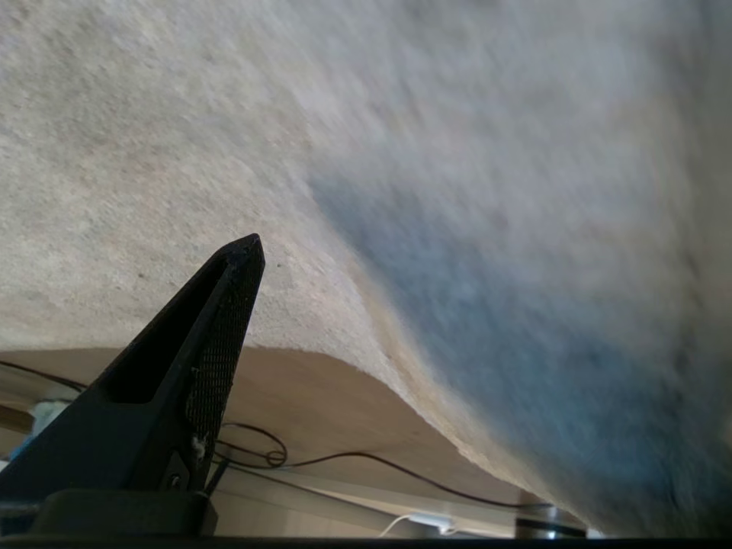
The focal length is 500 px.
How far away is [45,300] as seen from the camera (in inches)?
17.46

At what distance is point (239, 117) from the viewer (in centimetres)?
17.9

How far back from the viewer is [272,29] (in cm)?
14.3

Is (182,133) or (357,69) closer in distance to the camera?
(357,69)

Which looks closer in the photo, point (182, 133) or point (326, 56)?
point (326, 56)

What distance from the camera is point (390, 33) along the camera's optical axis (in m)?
0.13

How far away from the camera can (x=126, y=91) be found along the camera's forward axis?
182 mm

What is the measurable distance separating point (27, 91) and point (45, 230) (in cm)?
13.5

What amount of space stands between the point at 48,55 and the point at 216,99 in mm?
57

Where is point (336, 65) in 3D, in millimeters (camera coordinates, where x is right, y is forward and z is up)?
(-8, 144, 60)

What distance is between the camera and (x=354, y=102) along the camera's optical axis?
151mm

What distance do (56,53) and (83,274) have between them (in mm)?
225

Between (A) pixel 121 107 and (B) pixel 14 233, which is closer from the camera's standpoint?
(A) pixel 121 107

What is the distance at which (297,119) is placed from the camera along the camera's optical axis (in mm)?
169

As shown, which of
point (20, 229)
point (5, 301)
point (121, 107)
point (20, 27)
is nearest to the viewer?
point (20, 27)

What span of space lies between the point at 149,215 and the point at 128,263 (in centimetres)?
8.0

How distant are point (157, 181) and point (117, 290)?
0.18m

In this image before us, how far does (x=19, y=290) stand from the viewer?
43.0 centimetres

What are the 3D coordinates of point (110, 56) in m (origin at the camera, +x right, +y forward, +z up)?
(-0.084, 0.169, 0.071)

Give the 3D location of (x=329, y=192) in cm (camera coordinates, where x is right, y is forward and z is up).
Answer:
(-1.4, 19.5, 3.2)

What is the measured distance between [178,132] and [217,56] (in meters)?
0.05

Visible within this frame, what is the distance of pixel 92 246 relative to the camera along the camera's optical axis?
0.31 metres

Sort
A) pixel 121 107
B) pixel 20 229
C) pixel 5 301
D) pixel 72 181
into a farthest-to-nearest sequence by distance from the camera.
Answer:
1. pixel 5 301
2. pixel 20 229
3. pixel 72 181
4. pixel 121 107
